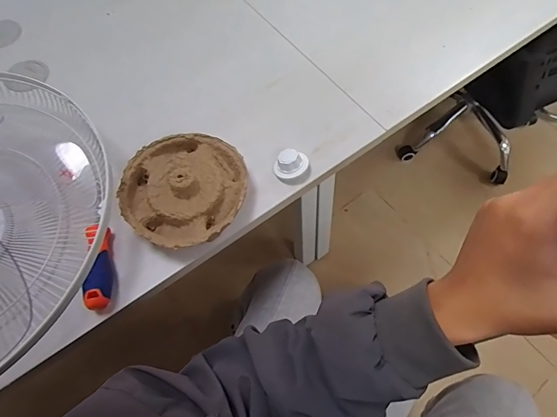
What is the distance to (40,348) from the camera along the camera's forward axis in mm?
418

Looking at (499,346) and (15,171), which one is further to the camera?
(499,346)

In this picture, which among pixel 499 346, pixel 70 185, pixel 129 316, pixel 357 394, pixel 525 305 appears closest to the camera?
pixel 525 305

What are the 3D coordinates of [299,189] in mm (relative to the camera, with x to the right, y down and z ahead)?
(30, -28, 537)

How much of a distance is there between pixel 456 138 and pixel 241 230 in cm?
124.2

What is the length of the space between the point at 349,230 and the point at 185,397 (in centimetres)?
108.8

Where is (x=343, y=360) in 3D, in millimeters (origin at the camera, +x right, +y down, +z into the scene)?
(52, 121, 296)

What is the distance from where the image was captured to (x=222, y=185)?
0.493m

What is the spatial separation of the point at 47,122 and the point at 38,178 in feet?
0.372

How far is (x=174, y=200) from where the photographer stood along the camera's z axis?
488mm

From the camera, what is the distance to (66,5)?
65.7cm

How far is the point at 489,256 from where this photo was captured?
253mm

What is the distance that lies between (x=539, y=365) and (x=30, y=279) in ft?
4.396

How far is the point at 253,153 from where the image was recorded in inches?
22.50

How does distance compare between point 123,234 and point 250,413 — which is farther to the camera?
point 123,234

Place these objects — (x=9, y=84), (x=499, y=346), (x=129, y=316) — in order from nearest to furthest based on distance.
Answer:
(x=9, y=84)
(x=129, y=316)
(x=499, y=346)

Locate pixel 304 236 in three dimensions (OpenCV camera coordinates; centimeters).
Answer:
(7.4, 7.8, 105.4)

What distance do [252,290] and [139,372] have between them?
391mm

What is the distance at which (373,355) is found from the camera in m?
0.289

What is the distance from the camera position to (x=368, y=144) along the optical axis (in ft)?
1.882

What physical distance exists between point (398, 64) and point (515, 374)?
41.58 inches

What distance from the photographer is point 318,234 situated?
3.647 feet

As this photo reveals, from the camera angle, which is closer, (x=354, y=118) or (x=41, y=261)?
(x=41, y=261)
